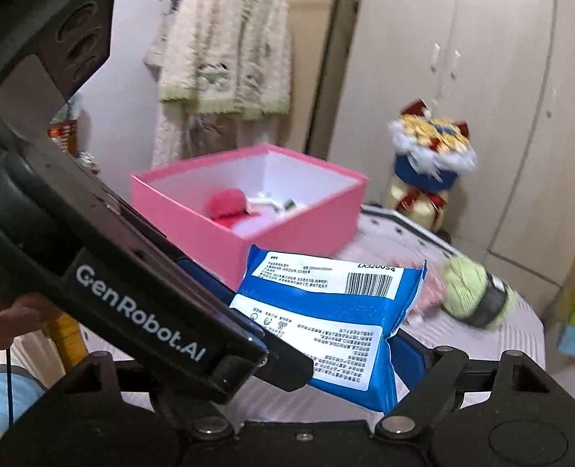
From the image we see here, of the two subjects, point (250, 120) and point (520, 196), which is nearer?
point (520, 196)

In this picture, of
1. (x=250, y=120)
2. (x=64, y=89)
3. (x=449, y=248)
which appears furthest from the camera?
(x=250, y=120)

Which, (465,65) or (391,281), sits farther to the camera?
(465,65)

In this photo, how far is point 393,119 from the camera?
1067 mm

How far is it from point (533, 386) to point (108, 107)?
70.03 inches

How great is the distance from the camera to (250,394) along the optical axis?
10.21 inches

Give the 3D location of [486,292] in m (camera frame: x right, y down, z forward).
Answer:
(0.268, 0.074, 0.361)

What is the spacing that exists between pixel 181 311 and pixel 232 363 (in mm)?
19

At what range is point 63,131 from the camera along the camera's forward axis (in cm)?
109.8

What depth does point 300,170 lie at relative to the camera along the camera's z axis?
0.562m

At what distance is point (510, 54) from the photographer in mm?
749

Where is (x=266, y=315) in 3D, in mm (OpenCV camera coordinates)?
(-11, 42, 158)

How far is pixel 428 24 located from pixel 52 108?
1192 millimetres

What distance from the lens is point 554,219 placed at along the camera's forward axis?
2.734 feet

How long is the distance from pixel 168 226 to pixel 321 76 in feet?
2.651

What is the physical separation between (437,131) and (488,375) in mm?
875

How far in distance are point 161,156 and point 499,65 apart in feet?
4.197

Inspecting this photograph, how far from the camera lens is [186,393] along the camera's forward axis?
67 millimetres

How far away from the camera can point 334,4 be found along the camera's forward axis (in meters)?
0.814

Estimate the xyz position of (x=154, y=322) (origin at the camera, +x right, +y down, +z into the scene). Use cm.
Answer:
(-2.8, 1.8, 6.1)

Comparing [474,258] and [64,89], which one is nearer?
[64,89]

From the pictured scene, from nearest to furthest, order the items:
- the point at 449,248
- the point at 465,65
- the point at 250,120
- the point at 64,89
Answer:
1. the point at 64,89
2. the point at 449,248
3. the point at 465,65
4. the point at 250,120

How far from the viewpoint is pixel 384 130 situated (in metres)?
1.097
